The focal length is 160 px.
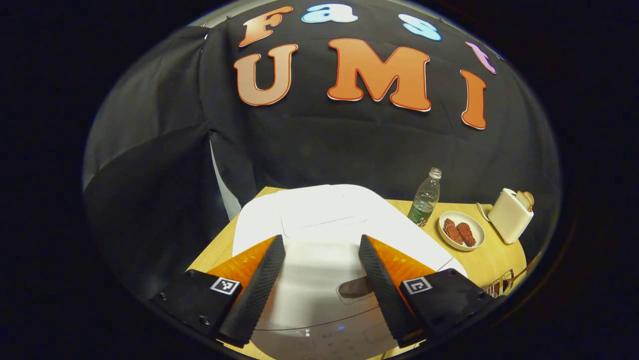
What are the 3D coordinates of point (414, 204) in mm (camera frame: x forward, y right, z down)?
(349, 241, 66)

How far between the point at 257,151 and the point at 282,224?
58.8 cm

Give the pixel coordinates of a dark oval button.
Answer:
(355, 287)

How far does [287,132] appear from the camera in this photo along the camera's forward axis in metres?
0.576

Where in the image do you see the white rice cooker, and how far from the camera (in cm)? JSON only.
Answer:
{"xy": [324, 220], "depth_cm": 20.2}

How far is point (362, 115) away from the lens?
0.477 meters

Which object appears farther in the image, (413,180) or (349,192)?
(413,180)

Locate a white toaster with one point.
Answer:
(510,215)

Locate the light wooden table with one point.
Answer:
[491,262]

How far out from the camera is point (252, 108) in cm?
56.0

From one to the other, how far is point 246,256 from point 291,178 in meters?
0.589

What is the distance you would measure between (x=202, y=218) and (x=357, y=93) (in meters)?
0.969

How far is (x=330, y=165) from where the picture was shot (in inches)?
23.85

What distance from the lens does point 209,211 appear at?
737 millimetres

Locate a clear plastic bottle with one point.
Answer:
[425,200]

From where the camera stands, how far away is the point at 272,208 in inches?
8.75

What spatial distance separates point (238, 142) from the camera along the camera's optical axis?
2.271ft

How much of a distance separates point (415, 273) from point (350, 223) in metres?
0.122

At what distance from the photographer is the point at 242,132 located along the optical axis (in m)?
0.657

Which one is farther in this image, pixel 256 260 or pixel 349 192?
pixel 349 192

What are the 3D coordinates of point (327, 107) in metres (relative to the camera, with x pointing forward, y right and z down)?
(0.487, 0.028, -0.286)

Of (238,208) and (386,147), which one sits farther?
(238,208)
